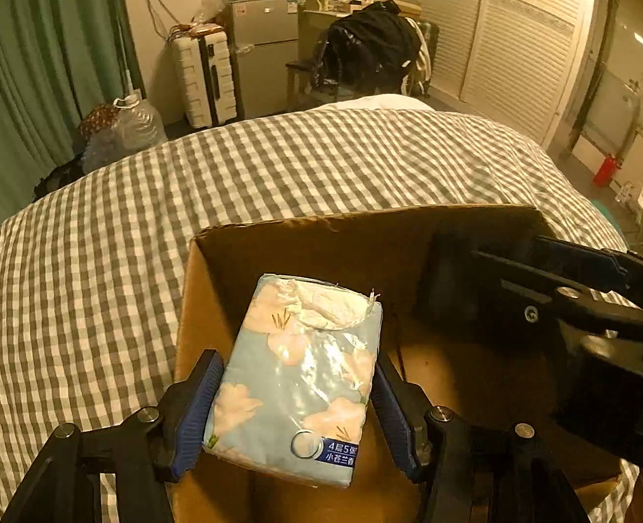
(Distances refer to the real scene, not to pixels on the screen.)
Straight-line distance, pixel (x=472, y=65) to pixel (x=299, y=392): 267.1cm.
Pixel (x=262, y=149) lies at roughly 32.6cm from the camera.
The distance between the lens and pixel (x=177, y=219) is 27.0cm.
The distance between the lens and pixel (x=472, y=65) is 181.2cm.
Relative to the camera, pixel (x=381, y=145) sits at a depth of 36.6cm.
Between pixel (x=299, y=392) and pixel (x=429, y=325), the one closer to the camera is pixel (x=299, y=392).
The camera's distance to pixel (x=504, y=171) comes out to 37.6cm.
